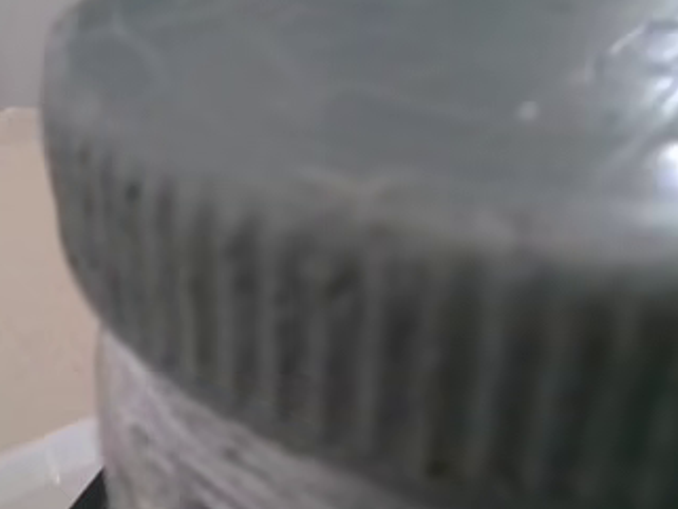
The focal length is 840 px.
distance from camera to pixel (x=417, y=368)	5.0 cm.
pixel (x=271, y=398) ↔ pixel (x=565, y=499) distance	2.0 cm.
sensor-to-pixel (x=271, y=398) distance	5.4 cm.
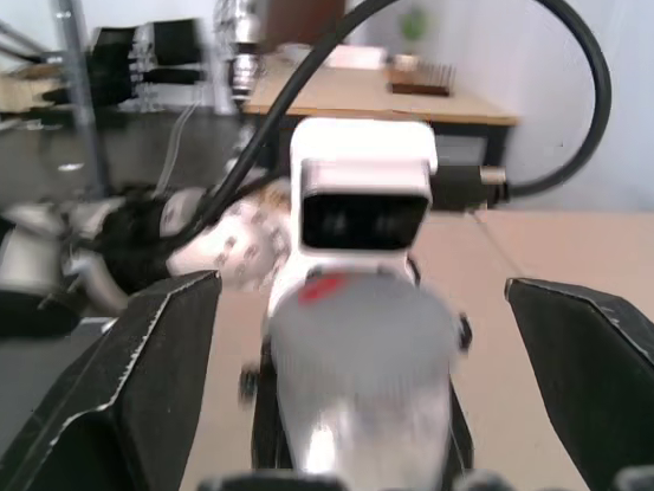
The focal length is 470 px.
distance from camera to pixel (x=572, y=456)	8.1 cm.
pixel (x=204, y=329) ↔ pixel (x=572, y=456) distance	7.1 cm.
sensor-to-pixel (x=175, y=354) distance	7.5 cm.
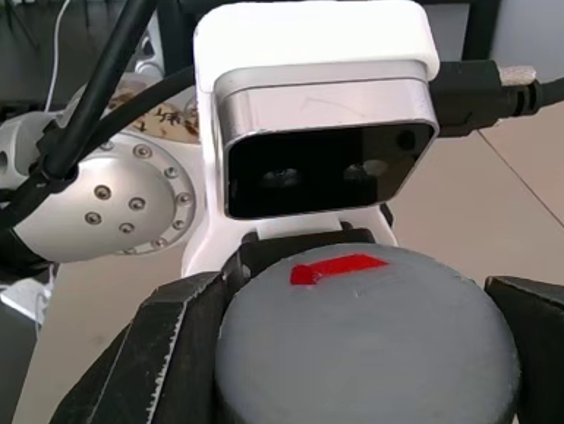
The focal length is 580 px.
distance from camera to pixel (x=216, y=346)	9.3 cm.
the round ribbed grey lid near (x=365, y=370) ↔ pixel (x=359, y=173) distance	5.2 cm.
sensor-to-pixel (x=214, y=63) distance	10.8 cm.
